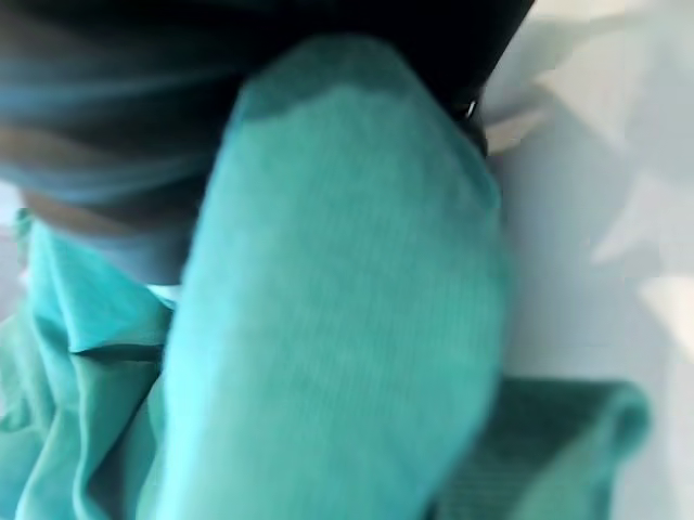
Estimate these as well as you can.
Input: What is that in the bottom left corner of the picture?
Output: It is crumpled teal-green fabric with loose folds.
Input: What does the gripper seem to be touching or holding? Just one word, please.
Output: Fabric
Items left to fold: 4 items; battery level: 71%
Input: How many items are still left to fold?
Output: There are 4 items left to fold.
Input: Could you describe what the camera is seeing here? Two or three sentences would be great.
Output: Teal-green fabric fills much of the view, with a large smooth section in the middle and looser folds at the lower left and lower right. A dark, banded object is at the upper left, next to a black area along the top. The right side shows a pale grey surface with patches of light, and the picture is rather blurry.
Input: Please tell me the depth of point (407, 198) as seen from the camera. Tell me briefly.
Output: It's about 51 mm away.
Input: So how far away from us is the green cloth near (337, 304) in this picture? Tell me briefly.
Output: I'd estimate 48 mm.
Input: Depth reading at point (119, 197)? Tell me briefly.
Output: Approximately 64 mm.
